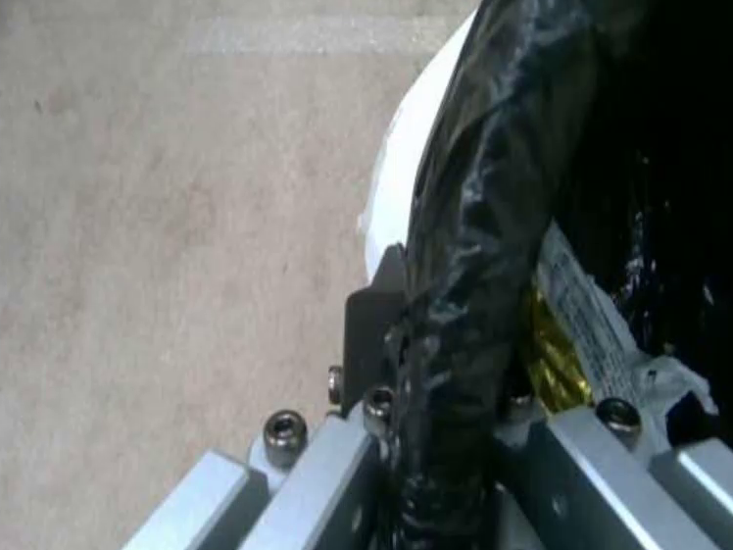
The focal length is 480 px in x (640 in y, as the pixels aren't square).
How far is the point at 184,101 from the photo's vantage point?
1.916 feet

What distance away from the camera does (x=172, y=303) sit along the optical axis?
19.53 inches

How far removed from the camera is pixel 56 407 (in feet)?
1.538

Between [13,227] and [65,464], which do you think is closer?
[65,464]

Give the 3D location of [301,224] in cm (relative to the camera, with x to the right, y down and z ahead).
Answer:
(-7.0, -4.1, 51.4)

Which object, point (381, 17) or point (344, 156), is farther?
point (381, 17)

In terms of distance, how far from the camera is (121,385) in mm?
470

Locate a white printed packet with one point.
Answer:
(588, 318)

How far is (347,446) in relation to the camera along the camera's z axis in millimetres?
83

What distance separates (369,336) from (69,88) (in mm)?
650

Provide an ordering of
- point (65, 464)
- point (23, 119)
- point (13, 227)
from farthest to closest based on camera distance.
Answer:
point (23, 119), point (13, 227), point (65, 464)

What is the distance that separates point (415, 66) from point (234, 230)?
25.4 cm

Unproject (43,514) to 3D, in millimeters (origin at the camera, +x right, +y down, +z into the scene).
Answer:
(-306, 170, 436)

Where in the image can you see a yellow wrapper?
(554, 360)

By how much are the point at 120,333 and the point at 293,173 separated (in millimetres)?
224

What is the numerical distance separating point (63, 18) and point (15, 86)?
100 mm

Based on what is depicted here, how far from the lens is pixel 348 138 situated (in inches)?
21.41

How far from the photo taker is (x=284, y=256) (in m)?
0.502

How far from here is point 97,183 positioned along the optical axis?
554mm
